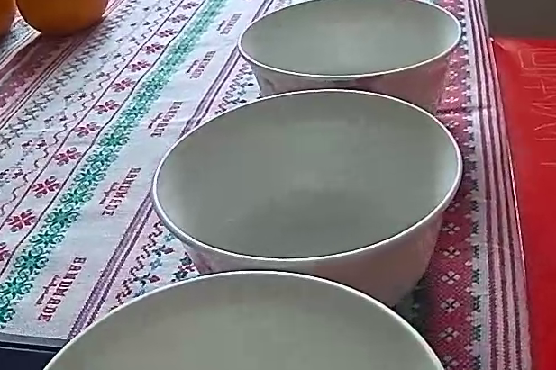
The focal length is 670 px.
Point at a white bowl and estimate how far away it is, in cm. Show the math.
Position in the image: (337, 186)
Edges: (163, 161), (444, 210)
Span in the image = √((444 - 163)² + (210 - 161)²) = 285 px
True span ≈ 10.6 cm
Depth = focal length × true span / span in the image = 670 × 10.6 / 285 = 24.9 cm
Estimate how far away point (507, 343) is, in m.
0.228
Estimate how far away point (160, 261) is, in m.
0.284
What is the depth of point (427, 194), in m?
0.246
